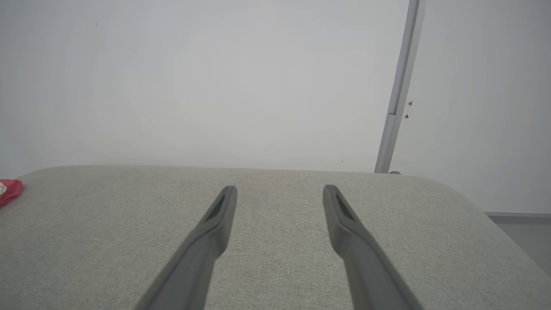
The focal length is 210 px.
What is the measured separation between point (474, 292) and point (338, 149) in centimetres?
46.9

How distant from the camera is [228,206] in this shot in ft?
0.304

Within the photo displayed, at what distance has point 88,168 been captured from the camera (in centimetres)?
53.9

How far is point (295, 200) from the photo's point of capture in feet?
1.220

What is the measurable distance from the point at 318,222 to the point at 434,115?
578 millimetres

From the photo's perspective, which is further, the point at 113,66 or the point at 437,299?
the point at 113,66

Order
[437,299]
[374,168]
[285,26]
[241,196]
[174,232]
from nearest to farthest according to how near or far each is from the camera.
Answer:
[437,299] → [174,232] → [241,196] → [285,26] → [374,168]

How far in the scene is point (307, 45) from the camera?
529mm

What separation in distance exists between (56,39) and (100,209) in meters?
0.557

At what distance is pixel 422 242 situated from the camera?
291 mm

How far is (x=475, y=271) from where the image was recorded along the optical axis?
9.89 inches

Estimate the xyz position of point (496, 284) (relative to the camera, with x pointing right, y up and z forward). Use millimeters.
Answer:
(259, -134, 235)

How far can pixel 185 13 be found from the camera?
1.673ft

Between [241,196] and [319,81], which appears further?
[319,81]

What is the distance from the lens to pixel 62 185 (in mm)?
447

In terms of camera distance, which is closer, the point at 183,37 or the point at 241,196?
the point at 241,196

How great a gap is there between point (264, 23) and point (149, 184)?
0.457 meters

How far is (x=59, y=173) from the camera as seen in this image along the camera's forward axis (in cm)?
52.3

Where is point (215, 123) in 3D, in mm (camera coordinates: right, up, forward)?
(-178, 141, 631)

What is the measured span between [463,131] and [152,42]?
939 millimetres

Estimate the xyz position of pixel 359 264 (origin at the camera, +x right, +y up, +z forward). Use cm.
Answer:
(2.7, -3.1, 7.0)

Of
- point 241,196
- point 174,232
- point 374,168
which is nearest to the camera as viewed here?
point 174,232

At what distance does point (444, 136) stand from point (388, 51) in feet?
1.125
